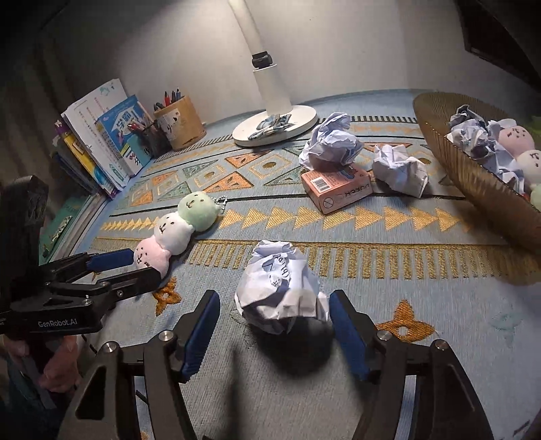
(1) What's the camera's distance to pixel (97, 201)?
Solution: Its depth is about 40.7 centimetres.
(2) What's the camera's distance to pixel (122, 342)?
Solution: Its depth is about 15.5 centimetres.
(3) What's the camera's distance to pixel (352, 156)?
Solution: Its depth is about 17.2 centimetres.
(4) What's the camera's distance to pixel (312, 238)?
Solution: Its depth is about 16.9 centimetres.
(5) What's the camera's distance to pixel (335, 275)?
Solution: Its depth is about 14.3 centimetres.
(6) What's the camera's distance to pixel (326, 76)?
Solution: Its depth is about 31.0 centimetres.
